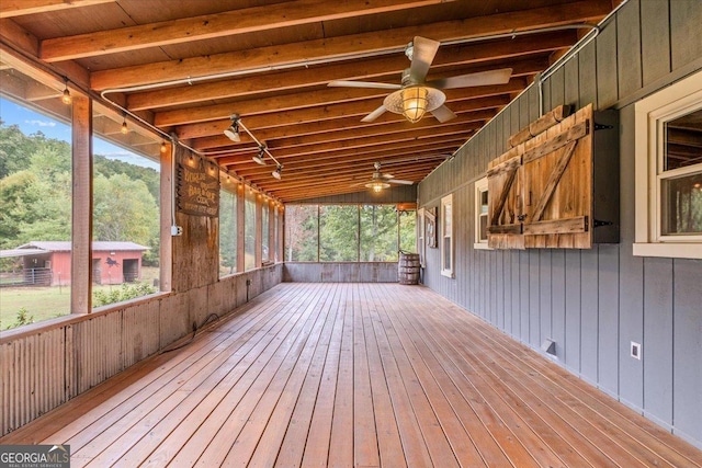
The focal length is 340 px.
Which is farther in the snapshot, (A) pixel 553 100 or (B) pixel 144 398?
(A) pixel 553 100

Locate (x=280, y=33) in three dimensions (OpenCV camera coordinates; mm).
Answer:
(-592, -1680, 2836)

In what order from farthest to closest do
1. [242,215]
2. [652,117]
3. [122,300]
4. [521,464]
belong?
[242,215] > [122,300] > [652,117] > [521,464]

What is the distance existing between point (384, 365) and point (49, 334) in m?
2.75

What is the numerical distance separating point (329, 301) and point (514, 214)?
14.0 ft

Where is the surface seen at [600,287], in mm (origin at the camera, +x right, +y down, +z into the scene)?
(2058, 443, 2795)

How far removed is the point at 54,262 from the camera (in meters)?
2.80

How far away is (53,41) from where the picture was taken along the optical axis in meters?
2.51

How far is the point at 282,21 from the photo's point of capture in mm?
2441

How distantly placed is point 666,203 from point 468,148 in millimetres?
3992

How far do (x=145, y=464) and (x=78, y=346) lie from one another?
140 cm

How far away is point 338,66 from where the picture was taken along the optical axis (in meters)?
3.41

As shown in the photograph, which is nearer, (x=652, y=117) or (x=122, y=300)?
(x=652, y=117)

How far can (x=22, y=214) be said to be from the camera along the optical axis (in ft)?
7.93

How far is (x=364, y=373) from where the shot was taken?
3.18 metres

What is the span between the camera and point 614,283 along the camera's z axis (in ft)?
8.66

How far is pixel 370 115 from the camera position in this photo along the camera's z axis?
351 cm

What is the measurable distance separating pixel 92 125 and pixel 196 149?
5.81 feet

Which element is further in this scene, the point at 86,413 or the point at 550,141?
the point at 550,141

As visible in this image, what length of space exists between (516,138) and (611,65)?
1.31 metres

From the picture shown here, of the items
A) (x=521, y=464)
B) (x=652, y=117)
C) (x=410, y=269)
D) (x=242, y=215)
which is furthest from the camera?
(x=410, y=269)

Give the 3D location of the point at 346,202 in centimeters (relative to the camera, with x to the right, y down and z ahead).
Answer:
(-16, -101, 1080)

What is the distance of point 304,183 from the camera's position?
859 centimetres
